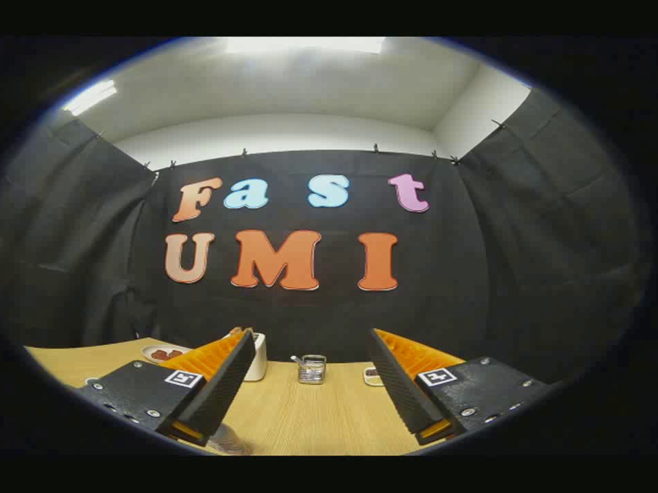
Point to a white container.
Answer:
(258,356)

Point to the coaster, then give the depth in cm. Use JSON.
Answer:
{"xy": [371, 375], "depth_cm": 62.3}

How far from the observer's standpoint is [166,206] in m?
0.97

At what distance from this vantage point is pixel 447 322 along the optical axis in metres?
0.86

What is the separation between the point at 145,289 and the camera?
0.83 meters

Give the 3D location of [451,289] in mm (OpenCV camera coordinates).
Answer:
(563, 214, 899)

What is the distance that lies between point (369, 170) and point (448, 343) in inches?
40.23

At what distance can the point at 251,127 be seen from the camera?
63.98 inches

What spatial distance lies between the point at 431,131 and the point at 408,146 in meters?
0.61

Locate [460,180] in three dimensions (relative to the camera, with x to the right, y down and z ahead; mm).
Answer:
(745, -426, 1047)

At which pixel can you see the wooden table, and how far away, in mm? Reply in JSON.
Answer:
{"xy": [299, 418], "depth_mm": 362}

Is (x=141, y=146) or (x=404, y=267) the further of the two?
(x=141, y=146)

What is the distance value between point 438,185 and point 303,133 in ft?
4.03

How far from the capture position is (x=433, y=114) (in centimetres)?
175.0

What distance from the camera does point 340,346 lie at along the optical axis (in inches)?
32.47

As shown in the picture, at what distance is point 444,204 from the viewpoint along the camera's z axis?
39.87 inches

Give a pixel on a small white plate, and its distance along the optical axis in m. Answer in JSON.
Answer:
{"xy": [161, 353], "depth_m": 0.580}

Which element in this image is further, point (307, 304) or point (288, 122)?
point (288, 122)

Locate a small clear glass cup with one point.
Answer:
(311, 370)

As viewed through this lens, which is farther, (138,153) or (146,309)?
(138,153)

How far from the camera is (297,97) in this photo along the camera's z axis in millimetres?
1593

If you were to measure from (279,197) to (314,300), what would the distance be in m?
0.55
